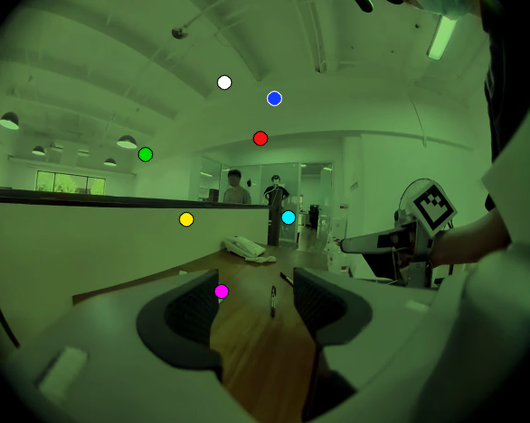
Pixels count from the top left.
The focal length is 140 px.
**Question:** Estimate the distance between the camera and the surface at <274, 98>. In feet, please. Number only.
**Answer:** 6.9

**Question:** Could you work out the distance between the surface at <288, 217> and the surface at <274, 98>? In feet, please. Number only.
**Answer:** 9.8

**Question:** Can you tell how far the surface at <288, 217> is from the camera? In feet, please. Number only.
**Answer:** 13.0

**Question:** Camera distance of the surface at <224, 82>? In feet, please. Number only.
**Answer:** 7.5

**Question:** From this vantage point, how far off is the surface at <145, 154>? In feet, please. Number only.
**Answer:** 12.2

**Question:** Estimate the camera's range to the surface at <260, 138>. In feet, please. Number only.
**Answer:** 7.3

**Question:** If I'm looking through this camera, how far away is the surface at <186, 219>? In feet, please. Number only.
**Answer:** 1.8

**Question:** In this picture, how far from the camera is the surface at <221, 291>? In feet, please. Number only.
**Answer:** 1.3

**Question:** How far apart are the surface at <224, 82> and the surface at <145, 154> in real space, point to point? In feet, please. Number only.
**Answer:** 12.6

